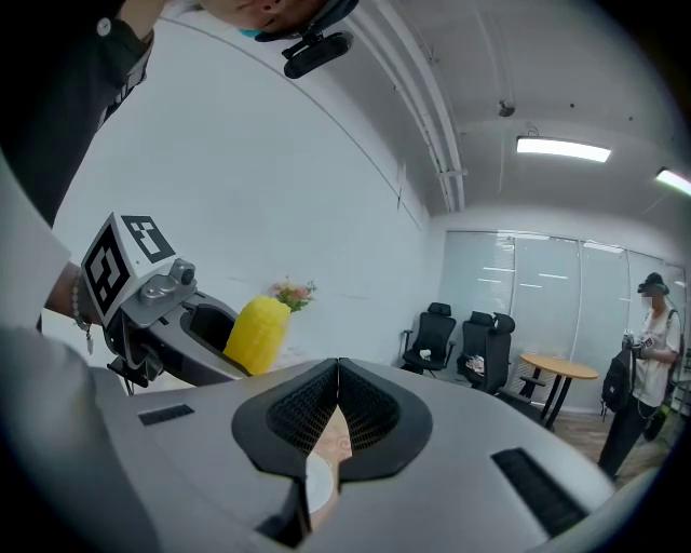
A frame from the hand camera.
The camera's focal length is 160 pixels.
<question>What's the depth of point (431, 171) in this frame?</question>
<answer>about 206.5 cm</answer>
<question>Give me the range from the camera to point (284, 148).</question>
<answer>about 62.4 cm</answer>
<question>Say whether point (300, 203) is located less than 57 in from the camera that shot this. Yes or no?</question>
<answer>yes</answer>
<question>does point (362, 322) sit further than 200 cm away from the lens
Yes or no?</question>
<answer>no</answer>
